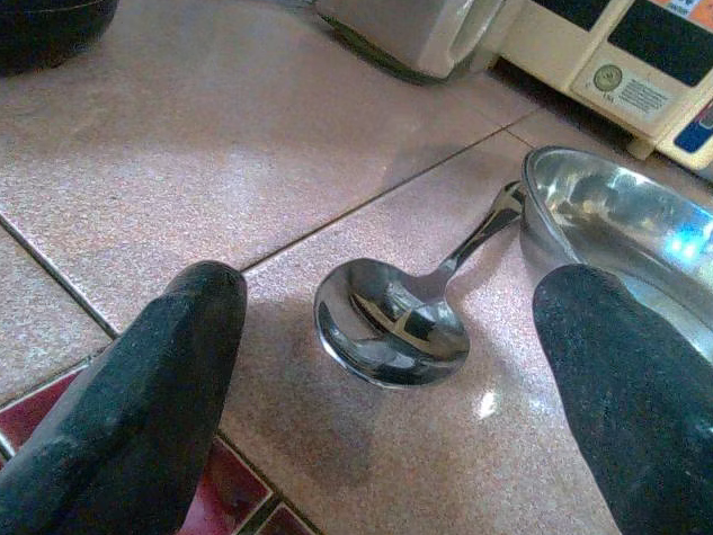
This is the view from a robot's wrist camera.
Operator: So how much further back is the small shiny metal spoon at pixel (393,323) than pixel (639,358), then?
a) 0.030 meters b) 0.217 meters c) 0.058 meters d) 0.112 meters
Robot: c
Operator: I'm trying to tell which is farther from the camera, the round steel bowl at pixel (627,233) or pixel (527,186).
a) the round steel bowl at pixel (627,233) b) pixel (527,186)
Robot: a
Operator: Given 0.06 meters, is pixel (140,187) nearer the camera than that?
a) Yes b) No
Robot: b
